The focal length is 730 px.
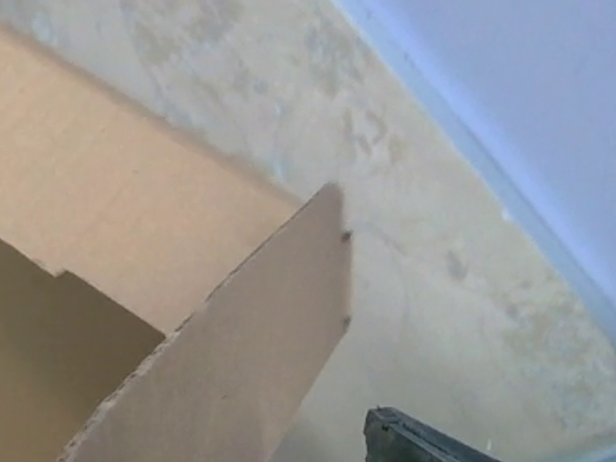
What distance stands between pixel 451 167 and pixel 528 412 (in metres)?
0.200

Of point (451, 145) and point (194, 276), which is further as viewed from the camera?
point (451, 145)

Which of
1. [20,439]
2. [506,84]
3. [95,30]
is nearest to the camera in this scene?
[20,439]

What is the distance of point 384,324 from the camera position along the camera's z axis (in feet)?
1.824

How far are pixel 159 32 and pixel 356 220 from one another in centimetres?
21.3

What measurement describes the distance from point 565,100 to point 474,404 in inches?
9.28

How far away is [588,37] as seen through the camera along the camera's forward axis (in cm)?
55.2

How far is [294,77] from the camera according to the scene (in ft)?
1.964

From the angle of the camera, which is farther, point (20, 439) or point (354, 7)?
point (354, 7)

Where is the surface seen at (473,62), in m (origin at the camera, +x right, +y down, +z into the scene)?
(0.128, -0.135, 0.628)

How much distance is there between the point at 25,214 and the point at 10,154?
0.024 m

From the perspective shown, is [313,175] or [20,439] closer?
[20,439]

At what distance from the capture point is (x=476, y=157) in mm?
639

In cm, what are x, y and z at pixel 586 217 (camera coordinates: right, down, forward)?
(21.6, -0.9, 63.0)

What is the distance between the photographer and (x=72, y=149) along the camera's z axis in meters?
0.243

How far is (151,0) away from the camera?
0.574 m

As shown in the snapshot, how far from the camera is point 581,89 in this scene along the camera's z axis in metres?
0.575

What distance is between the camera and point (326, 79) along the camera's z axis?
609 mm

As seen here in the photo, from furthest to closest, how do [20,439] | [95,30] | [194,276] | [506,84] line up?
[506,84]
[95,30]
[20,439]
[194,276]

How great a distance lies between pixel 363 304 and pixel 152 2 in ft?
0.945

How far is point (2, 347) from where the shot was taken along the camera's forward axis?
377 millimetres

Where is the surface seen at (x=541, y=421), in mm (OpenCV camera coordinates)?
(171, 144, 577)

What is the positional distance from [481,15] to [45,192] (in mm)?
451
